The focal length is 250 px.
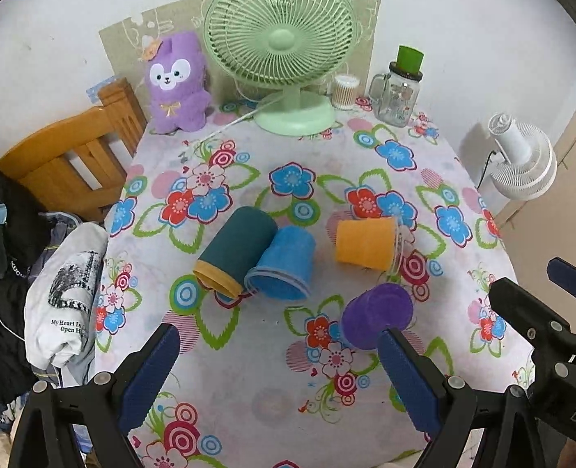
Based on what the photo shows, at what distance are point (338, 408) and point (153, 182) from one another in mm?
468

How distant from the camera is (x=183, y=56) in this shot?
0.377 meters

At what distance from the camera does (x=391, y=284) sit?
235 millimetres

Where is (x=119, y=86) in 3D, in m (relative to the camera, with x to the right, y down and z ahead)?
(-0.362, -0.336, 0.393)

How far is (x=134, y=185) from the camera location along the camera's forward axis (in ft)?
1.354

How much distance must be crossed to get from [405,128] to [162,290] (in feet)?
1.920

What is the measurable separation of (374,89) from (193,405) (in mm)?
705

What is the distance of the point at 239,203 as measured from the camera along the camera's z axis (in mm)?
387

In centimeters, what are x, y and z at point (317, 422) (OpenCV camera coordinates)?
(3.8, 21.7, 23.2)

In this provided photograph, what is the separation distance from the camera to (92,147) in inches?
19.88

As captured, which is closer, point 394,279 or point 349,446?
point 349,446

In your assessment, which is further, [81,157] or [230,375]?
[81,157]

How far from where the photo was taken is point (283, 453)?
21.0cm

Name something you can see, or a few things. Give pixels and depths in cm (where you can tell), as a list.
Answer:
- wooden chair (69, 165): 53.7 cm
- blue cup (283, 269): 25.5 cm
- orange cup (365, 244): 29.0 cm
- white fan (521, 161)
- dark teal cup (235, 251): 28.5 cm
- purple plush toy (177, 85): 40.1 cm

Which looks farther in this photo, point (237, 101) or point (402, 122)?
point (237, 101)

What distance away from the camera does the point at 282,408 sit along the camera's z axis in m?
0.241

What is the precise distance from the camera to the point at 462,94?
0.551 m

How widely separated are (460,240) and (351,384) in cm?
29.5
